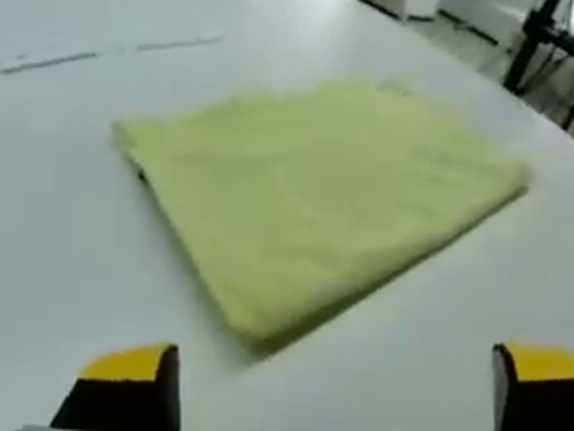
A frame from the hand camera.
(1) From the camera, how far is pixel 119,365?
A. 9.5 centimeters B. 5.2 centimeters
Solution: A
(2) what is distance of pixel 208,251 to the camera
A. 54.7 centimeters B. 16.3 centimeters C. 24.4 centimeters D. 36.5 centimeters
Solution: C
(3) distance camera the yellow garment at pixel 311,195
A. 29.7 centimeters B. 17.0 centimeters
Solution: A
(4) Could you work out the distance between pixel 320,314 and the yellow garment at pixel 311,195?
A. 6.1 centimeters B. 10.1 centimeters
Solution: B
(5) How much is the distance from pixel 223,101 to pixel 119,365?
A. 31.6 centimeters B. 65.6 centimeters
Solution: A
